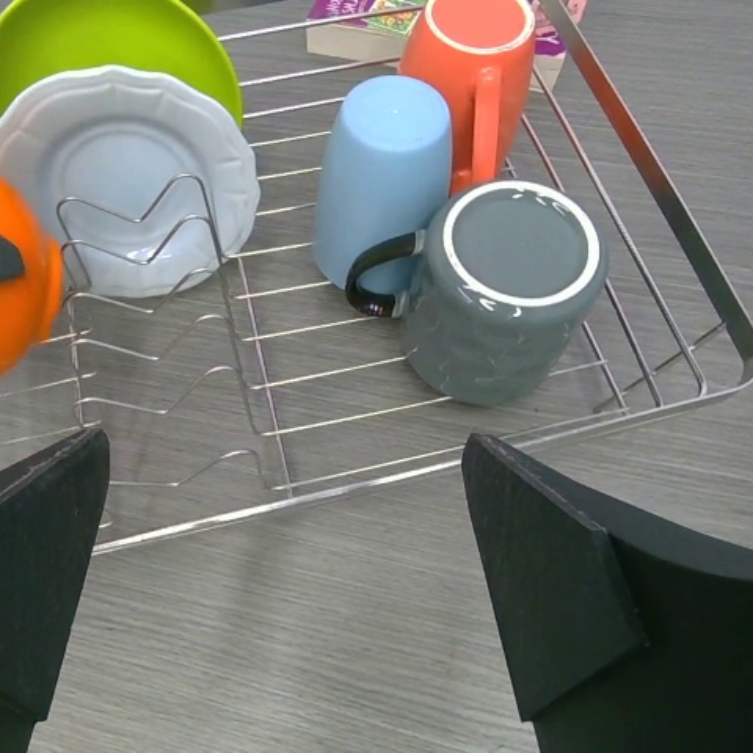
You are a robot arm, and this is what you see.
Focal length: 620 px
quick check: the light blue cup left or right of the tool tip Right
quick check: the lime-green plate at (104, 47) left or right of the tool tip Left
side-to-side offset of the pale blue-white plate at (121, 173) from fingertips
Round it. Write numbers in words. Left: nine centimetres
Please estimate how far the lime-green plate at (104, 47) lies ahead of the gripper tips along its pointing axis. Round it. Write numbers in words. Twenty-eight centimetres
